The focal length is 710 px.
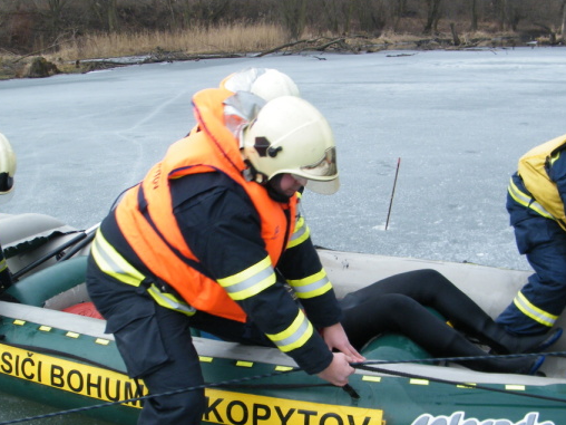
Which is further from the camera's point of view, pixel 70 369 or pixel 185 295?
pixel 70 369

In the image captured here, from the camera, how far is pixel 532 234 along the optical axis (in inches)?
123

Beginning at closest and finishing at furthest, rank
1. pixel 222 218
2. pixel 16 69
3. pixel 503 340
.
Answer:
pixel 222 218 → pixel 503 340 → pixel 16 69

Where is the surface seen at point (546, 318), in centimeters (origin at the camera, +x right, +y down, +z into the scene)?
(109, 44, 298)

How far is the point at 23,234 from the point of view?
4.13 m

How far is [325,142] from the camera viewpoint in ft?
6.93

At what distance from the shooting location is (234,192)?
209 centimetres

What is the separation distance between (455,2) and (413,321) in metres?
31.7

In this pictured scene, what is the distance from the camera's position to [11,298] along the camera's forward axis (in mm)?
3394

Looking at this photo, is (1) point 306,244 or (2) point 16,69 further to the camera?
(2) point 16,69

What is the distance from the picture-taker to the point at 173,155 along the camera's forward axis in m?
2.23

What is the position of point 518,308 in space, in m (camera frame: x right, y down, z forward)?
(0.99, 0.41, 3.02)

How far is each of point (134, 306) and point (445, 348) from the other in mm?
1222

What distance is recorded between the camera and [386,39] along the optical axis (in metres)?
23.4

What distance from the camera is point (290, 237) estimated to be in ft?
8.14

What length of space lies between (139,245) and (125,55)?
20.9 m

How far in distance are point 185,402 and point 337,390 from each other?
0.55 m

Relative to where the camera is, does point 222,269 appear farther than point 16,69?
No

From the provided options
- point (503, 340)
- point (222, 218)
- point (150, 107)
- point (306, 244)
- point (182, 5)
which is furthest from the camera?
point (182, 5)

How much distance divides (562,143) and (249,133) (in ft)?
5.28

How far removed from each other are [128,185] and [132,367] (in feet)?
13.9

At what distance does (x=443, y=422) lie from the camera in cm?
233

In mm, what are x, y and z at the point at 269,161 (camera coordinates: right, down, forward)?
(-41, -147, 2088)
